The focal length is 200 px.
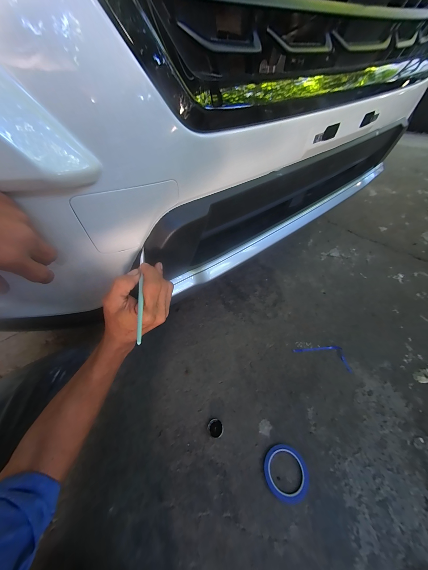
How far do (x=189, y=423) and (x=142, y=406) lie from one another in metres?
0.144

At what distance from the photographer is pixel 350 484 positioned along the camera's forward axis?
0.456m

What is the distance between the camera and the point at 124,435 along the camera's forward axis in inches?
20.68

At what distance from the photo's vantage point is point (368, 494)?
442mm

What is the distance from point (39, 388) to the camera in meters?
0.423

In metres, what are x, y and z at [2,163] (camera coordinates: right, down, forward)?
(-0.181, -0.104, 0.167)

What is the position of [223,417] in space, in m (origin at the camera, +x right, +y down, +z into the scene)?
(0.027, 0.368, 0.545)

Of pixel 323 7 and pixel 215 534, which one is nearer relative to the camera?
pixel 323 7

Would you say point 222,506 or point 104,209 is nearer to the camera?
point 104,209

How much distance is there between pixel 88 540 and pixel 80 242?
625 mm

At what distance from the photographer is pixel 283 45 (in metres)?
0.255

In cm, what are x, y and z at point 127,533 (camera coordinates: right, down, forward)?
(-18.6, 53.4, 42.0)

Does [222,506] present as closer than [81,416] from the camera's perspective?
No

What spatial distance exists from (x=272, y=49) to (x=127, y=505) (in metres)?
0.877

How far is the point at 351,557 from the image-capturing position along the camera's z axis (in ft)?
1.275

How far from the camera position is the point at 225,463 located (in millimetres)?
487

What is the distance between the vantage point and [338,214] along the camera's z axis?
3.824ft

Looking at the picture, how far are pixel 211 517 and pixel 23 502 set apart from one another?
1.305 ft

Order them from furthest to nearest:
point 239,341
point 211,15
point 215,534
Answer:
point 239,341
point 215,534
point 211,15

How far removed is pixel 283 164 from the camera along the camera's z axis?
35.6 cm

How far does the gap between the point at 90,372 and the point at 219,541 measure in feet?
1.548

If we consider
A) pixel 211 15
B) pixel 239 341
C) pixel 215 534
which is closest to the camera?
pixel 211 15

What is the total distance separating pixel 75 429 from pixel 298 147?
55.6 cm
